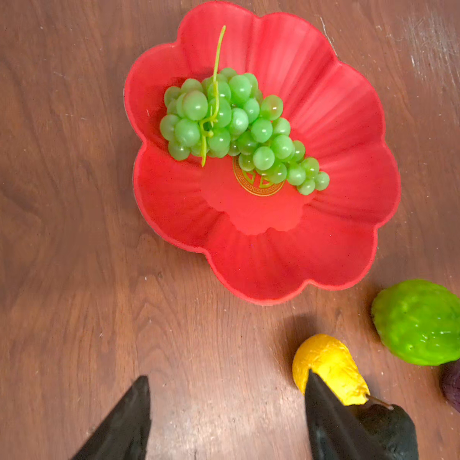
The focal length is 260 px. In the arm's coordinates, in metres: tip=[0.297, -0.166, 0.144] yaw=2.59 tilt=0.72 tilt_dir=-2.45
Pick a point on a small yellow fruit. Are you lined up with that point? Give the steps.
Small yellow fruit: at (324, 355)
Spot straight below the gripper: (185, 335)
Offset right in the image ≈ 0.109 m
Offset up in the image ≈ -0.015 m
Image right, in the arm's axes = (cos(yaw), sin(yaw)) = (cos(2.59), sin(2.59)) = (-0.852, 0.524)
Image up, in the arm's axes = (-sin(yaw), cos(yaw)) = (-0.524, -0.852)
Move = offset right × image right + offset up × image up = 0.109 × (-0.852, 0.524) + (-0.015) × (-0.524, -0.852) = (-0.085, 0.070) m
Goal = tip + move = (0.297, -0.166) + (-0.085, 0.070) = (0.212, -0.096) m
Length of the move = √((-0.085)² + 0.070²) = 0.110 m
Lined up (within 0.02 m)? 0.110 ≥ 0.02, so no
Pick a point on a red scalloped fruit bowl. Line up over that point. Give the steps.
Red scalloped fruit bowl: at (280, 242)
Spot straight below the gripper: (185, 335)
Offset right in the image ≈ 0.087 m
Offset up in the image ≈ 0.077 m
Image right, in the arm's axes = (cos(yaw), sin(yaw)) = (cos(2.59), sin(2.59)) = (-0.852, 0.524)
Image up, in the arm's axes = (-sin(yaw), cos(yaw)) = (-0.524, -0.852)
Move = offset right × image right + offset up × image up = 0.087 × (-0.852, 0.524) + 0.077 × (-0.524, -0.852) = (-0.114, -0.020) m
Goal = tip + move = (0.297, -0.166) + (-0.114, -0.020) = (0.183, -0.186) m
Length of the move = √((-0.114)² + (-0.020)²) = 0.116 m
Lined up before moving (within 0.02 m)? 0.116 ≥ 0.02, so no
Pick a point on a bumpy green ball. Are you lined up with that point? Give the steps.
Bumpy green ball: at (423, 324)
Spot straight below the gripper: (185, 335)
Offset right in the image ≈ 0.200 m
Offset up in the image ≈ 0.005 m
Image right, in the arm's axes = (cos(yaw), sin(yaw)) = (cos(2.59), sin(2.59)) = (-0.852, 0.524)
Image up, in the arm's axes = (-sin(yaw), cos(yaw)) = (-0.524, -0.852)
Move = offset right × image right + offset up × image up = 0.200 × (-0.852, 0.524) + 0.005 × (-0.524, -0.852) = (-0.173, 0.101) m
Goal = tip + move = (0.297, -0.166) + (-0.173, 0.101) = (0.124, -0.065) m
Length of the move = √((-0.173)² + 0.101²) = 0.200 m
Lined up (within 0.02 m)? 0.200 ≥ 0.02, so no
